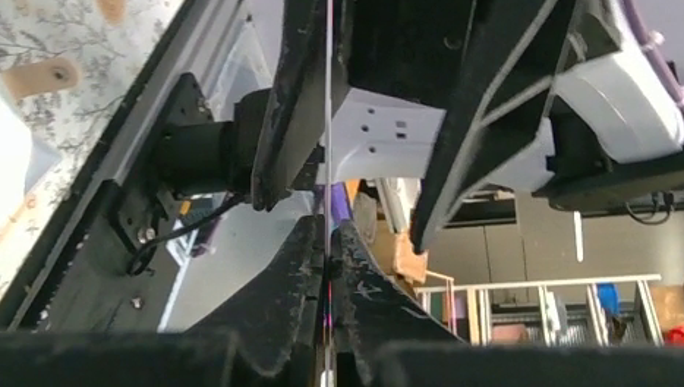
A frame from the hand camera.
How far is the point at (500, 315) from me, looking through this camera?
4.593 metres from the camera.
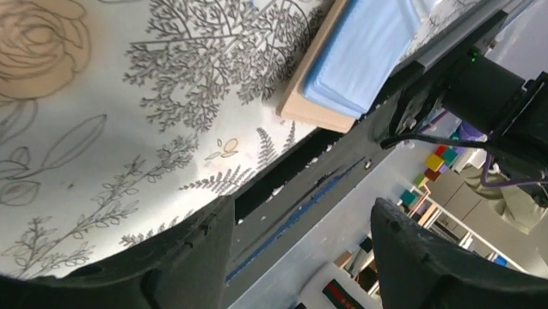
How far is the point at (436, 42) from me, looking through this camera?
0.306 metres from the camera.
